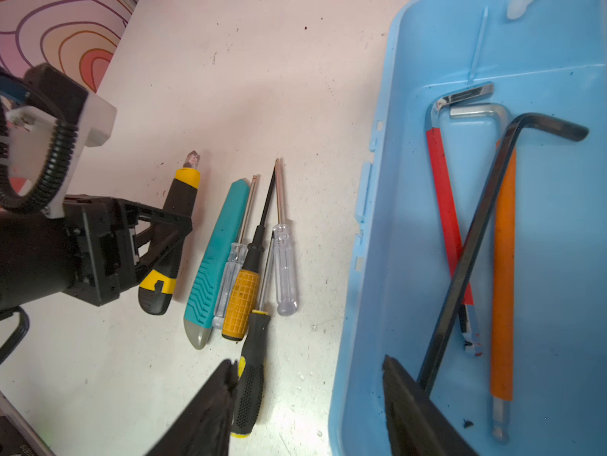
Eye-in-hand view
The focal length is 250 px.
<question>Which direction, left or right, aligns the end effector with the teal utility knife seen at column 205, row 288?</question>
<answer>left</answer>
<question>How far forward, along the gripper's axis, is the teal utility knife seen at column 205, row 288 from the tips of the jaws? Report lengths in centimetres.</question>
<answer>around 13.2 cm</answer>
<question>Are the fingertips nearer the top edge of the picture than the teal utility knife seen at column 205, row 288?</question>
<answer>no</answer>
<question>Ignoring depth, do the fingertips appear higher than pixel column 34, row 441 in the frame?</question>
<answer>yes</answer>
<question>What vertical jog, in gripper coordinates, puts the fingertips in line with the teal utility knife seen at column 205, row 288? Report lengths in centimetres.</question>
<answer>7.1 cm down</answer>
